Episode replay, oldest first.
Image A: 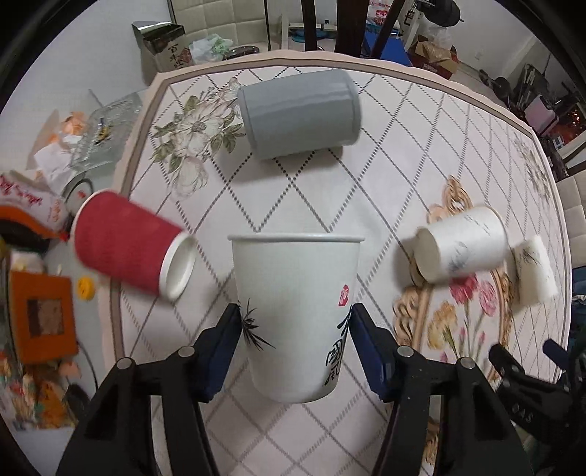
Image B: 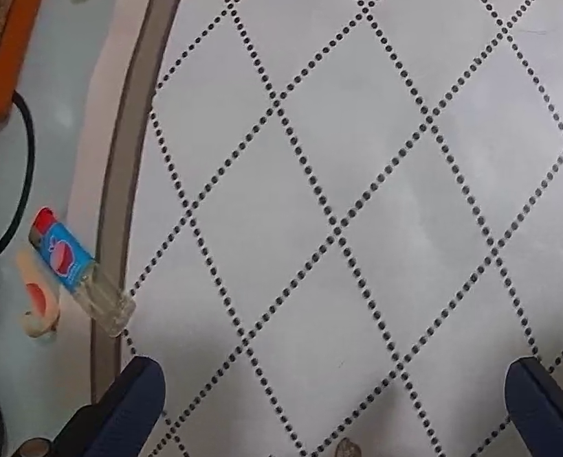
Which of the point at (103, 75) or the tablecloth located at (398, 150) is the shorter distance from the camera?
tablecloth located at (398, 150)

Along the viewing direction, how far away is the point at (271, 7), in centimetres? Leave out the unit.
19.0

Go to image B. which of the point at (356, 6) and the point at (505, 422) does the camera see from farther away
point at (356, 6)

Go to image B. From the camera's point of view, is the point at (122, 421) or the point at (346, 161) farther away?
point at (346, 161)

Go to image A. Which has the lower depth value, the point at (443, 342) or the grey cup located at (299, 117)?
grey cup located at (299, 117)

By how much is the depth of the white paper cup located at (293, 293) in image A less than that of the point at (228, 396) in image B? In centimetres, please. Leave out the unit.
9.8

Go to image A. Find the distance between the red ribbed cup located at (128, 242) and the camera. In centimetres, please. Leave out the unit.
14.4

